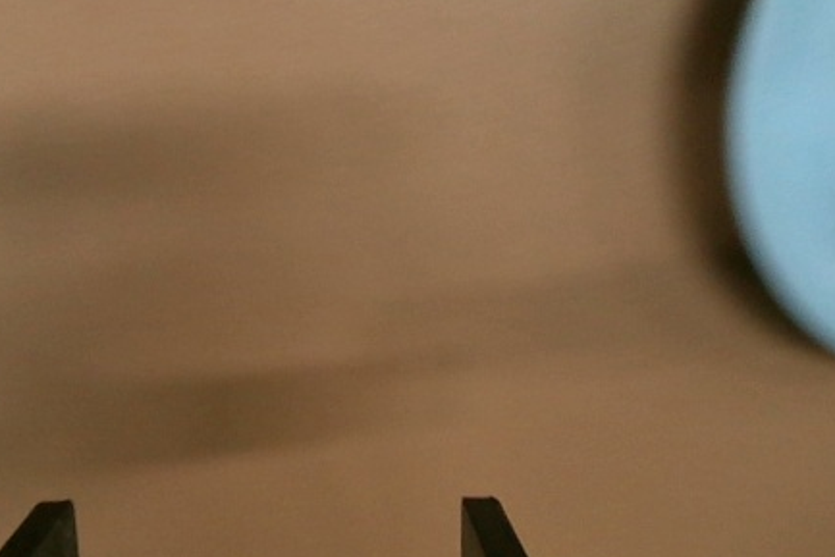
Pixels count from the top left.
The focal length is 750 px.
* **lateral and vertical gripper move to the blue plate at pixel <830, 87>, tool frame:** 6.6 inches to the right, 3.9 inches up
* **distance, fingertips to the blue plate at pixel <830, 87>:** 8.2 inches
